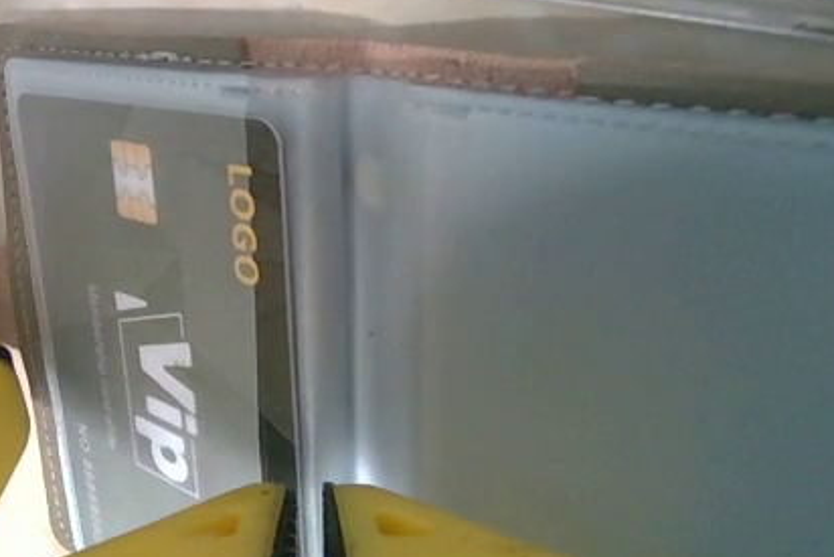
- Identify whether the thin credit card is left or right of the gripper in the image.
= left
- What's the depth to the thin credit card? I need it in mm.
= 106
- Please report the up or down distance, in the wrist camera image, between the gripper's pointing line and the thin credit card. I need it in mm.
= up by 28
